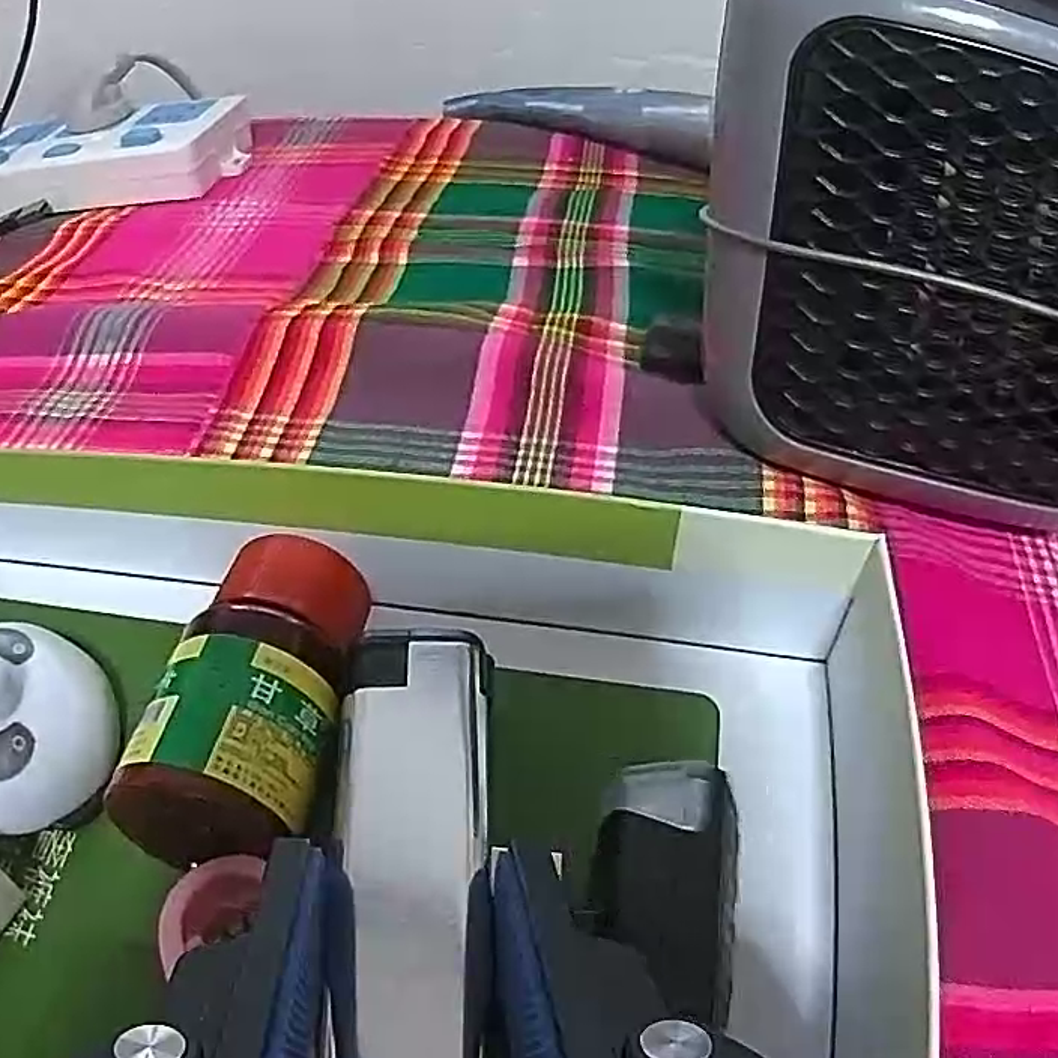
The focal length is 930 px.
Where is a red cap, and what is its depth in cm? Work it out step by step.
Pixel: (293, 574)
Endpoints: (232, 559), (369, 610)
Apparent size = sqrt((369 - 232)^2 + (610 - 559)^2) = 146 px
Actual size: about 2.5 cm
Distance = focal length * actual size / apparent size = 930 * 2.5 / 146 = 15.9 cm
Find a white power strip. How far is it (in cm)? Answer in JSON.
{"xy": [176, 148], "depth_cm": 33.5}
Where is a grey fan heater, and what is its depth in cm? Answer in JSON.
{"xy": [970, 154], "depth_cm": 13.2}
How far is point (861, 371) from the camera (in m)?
0.17
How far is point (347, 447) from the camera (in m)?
0.23
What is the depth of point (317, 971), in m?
0.10
